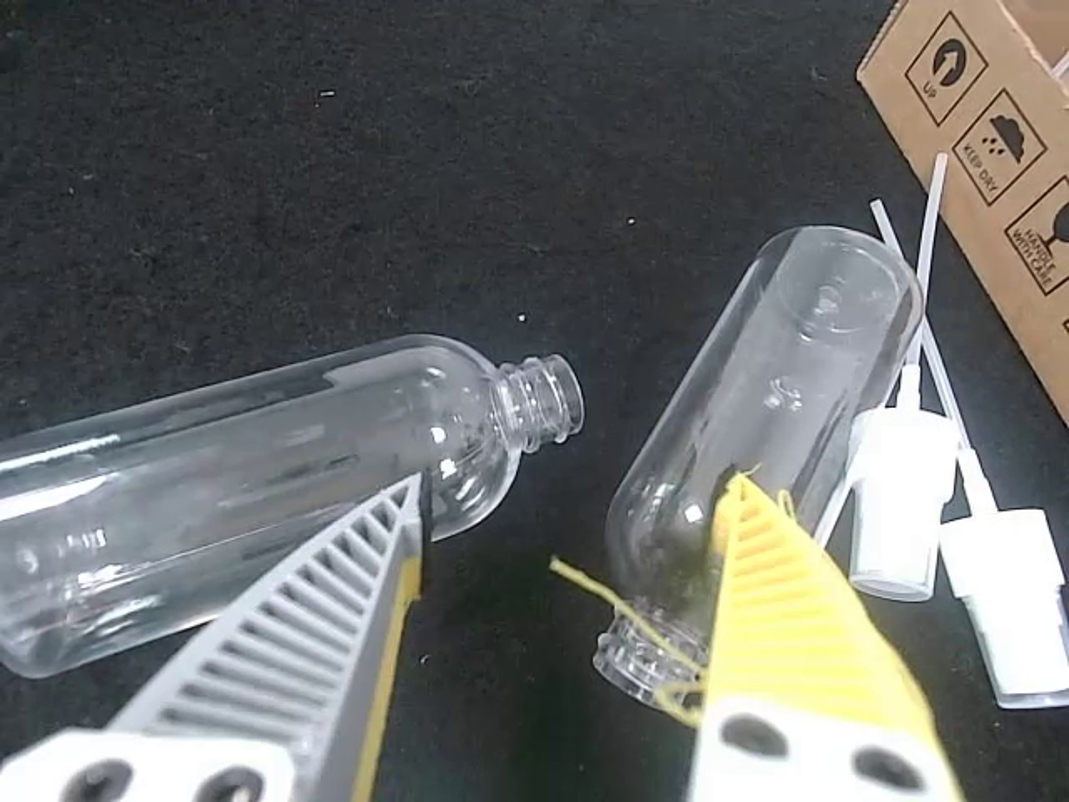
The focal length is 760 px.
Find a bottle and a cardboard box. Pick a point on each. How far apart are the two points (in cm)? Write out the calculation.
Bottle: at (804, 351), depth ≈ 16.5 cm
Cardboard box: at (956, 74), depth ≈ 22.3 cm
Difference across the image ≈ 10.8 cm
Depth difference = 22.3 − 16.5 = 5.8 cm
Straight-line distance = √(difference across the image² + depth difference²) = √(10.8² + 5.8²) = 12.3 cm
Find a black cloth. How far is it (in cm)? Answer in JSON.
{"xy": [246, 184], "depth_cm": 21.5}
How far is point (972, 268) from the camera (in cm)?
23.1
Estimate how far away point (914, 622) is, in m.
0.175
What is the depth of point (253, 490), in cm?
14.0
